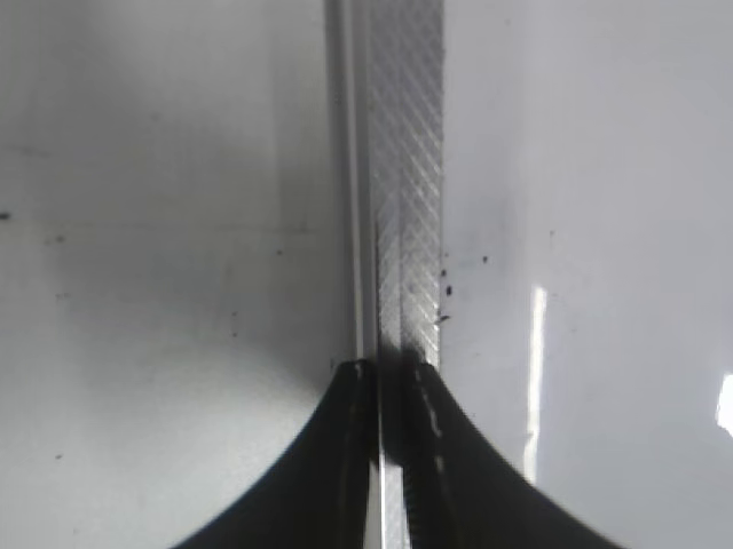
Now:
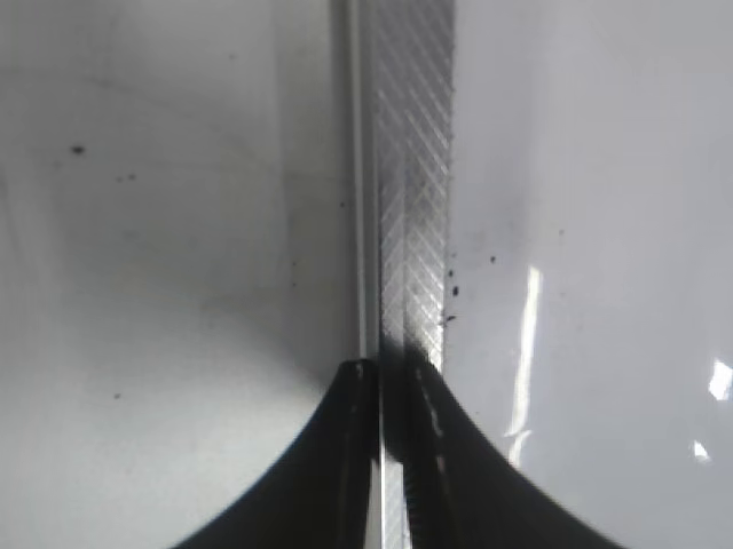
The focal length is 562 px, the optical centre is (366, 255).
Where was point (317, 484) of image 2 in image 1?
on the gripper
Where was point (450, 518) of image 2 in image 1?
on the gripper
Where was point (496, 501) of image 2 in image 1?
on the gripper
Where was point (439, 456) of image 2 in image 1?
on the gripper
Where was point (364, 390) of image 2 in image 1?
on the gripper
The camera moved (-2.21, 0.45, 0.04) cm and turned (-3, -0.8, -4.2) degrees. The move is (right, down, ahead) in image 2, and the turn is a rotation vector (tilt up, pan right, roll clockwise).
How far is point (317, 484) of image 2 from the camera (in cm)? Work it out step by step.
Same point in image 1: it moves with the camera, so can't triangulate
Estimated depth ≈ 7.5 cm
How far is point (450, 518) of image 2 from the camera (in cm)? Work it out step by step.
Same point in image 1: it moves with the camera, so can't triangulate
Estimated depth ≈ 6.7 cm
